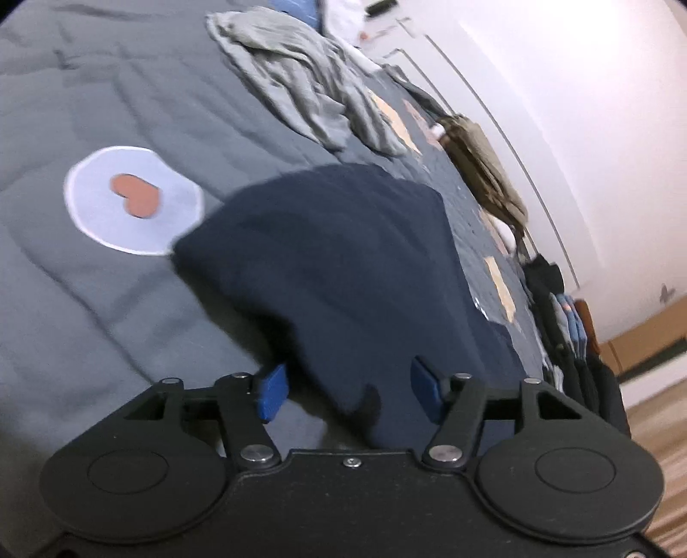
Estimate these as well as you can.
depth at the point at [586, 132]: 130 centimetres
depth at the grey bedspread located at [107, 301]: 10 centimetres
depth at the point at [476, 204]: 125 centimetres
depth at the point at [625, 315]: 164 centimetres
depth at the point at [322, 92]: 30 centimetres
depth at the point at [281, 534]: 4 centimetres
